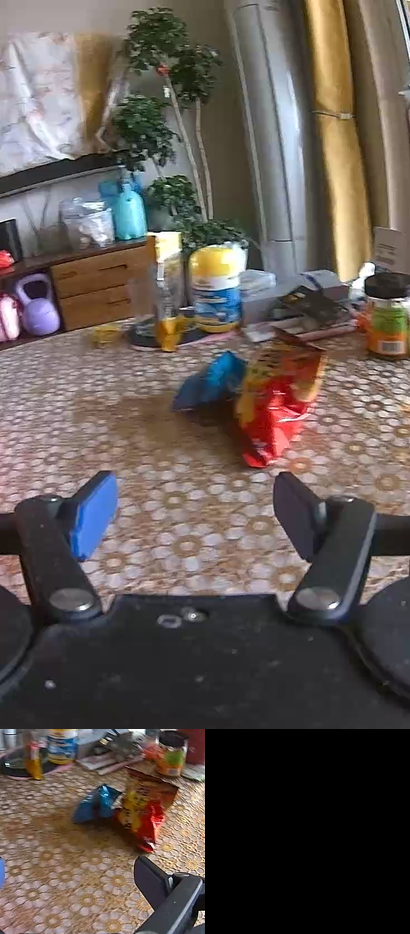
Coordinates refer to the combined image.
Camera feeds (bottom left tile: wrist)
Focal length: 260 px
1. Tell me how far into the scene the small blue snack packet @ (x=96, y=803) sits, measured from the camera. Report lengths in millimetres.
388 millimetres.
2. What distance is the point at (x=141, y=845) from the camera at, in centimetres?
36.9 centimetres.
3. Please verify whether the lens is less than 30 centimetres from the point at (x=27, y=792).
Nope.
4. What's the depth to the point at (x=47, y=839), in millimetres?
375 millimetres.
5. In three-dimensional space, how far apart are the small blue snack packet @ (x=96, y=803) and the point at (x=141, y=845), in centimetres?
9.1 centimetres.
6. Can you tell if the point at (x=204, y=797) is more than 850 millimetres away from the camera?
Nope.
